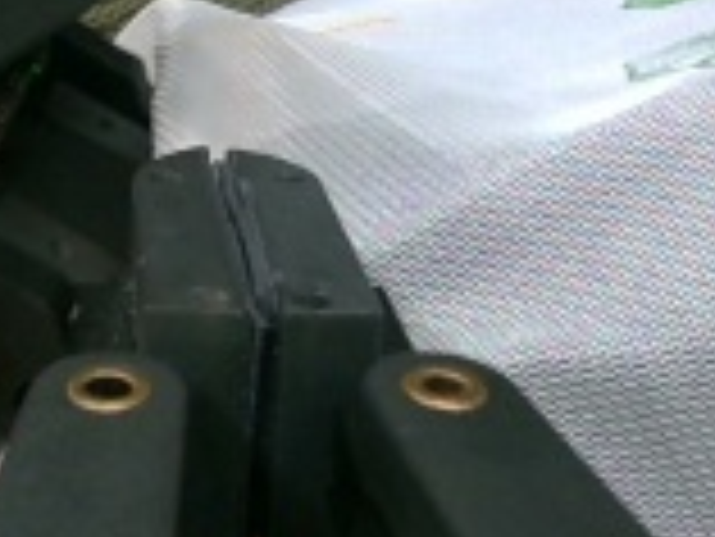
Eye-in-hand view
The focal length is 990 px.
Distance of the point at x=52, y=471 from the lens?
Maybe 0.061 meters.

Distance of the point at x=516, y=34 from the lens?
Maybe 0.360 meters.

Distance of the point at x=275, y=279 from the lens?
Maybe 0.084 meters.

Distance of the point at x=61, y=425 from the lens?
Maybe 0.066 meters.

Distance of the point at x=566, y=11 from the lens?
Maybe 0.369 meters.

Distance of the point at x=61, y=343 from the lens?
Maybe 0.128 meters.

